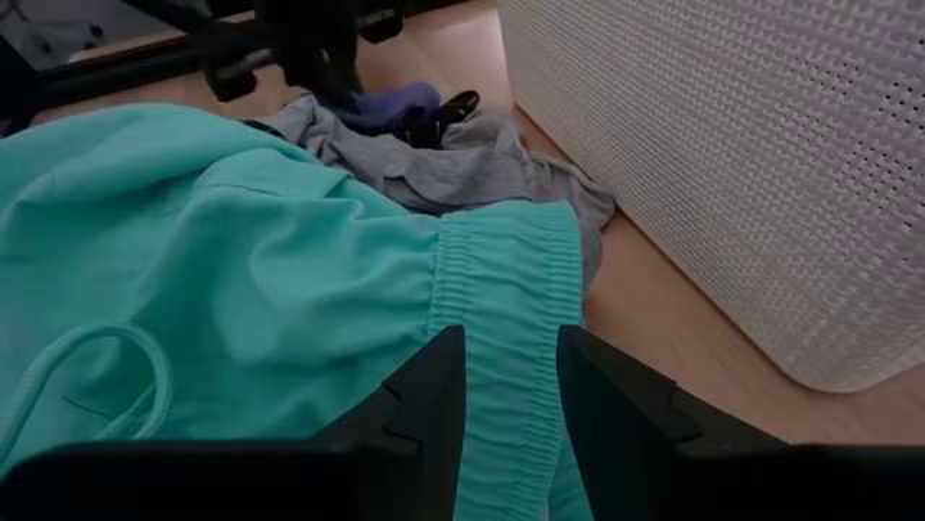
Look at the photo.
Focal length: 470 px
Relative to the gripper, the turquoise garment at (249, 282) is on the left.
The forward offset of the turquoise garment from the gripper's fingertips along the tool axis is 5.7 cm.
